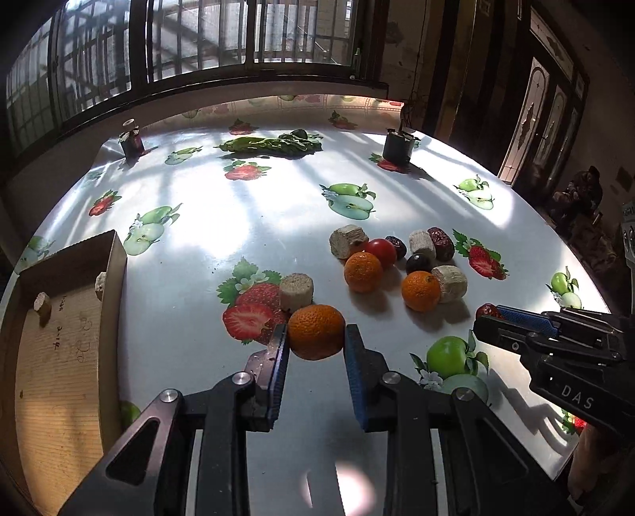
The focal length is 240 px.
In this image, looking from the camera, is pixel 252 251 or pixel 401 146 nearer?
pixel 252 251

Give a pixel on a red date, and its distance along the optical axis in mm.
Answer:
(440,243), 235 mm

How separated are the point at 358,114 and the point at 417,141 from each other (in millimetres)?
189

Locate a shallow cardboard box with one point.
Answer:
(115, 258)

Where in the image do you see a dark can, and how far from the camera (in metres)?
(399, 148), 0.400 metres

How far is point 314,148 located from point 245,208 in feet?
0.773

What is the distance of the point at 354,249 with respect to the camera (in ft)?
0.722

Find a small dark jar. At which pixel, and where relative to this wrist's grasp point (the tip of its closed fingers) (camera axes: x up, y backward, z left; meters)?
(133, 144), offset (0.338, -0.285, 0.451)

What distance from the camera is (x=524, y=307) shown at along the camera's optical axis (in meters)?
0.206

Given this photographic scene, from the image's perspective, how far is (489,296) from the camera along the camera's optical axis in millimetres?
214

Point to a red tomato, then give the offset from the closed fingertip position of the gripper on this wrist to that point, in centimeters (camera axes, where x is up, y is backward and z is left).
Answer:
(382, 251), offset (4.9, -8.4, -6.0)

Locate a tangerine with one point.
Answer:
[316,332]

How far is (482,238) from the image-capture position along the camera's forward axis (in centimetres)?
28.5

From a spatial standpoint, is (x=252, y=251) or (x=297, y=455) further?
(x=252, y=251)

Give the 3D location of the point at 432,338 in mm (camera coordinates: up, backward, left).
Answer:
(-59, -182, -97)

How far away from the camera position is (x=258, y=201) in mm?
293

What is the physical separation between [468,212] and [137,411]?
0.469m

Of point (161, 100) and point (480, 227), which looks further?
point (161, 100)

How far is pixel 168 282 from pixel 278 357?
164mm

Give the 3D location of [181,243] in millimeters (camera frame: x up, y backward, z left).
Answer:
(25, -235, 146)

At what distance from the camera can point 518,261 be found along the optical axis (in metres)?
0.259

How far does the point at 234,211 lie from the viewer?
0.907 ft

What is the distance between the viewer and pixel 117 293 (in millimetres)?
174
